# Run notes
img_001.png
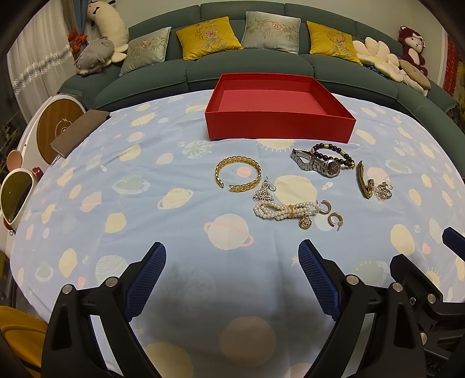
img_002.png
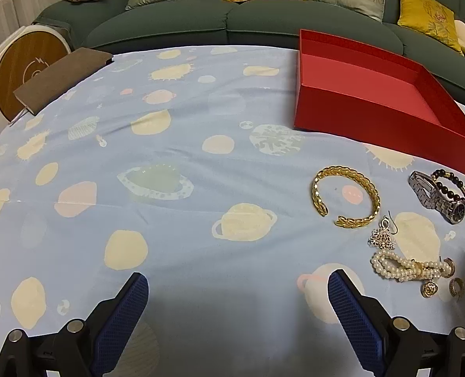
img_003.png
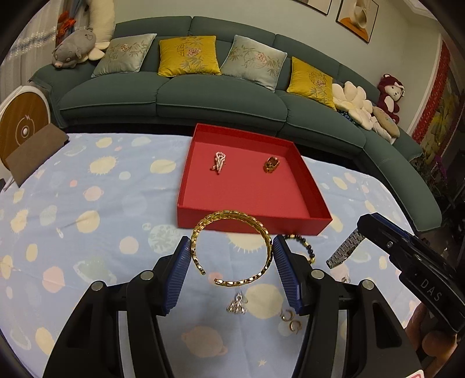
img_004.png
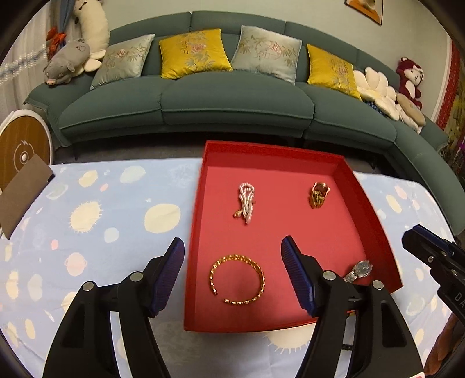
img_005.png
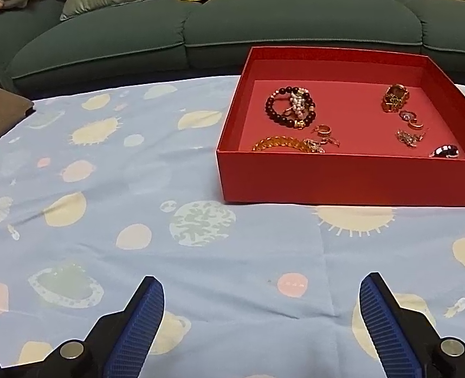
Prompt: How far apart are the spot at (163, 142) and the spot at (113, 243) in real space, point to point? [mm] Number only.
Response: 137

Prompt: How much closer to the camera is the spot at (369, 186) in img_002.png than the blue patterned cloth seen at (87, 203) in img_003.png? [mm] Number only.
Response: 46

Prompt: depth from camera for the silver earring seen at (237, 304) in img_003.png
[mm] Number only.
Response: 193

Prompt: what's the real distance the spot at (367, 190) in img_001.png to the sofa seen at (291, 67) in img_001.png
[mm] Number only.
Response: 893

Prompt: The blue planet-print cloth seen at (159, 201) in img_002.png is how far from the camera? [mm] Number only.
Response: 183

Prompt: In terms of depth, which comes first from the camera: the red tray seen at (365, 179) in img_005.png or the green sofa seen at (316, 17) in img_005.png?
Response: red tray

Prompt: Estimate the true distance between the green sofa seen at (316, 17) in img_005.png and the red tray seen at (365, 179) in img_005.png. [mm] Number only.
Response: 786

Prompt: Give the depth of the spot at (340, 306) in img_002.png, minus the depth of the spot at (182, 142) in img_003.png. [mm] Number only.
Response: -303

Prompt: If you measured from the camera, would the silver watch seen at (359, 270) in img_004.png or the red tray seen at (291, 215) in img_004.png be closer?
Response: silver watch

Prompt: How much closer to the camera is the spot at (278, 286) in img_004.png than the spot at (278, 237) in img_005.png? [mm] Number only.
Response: 62

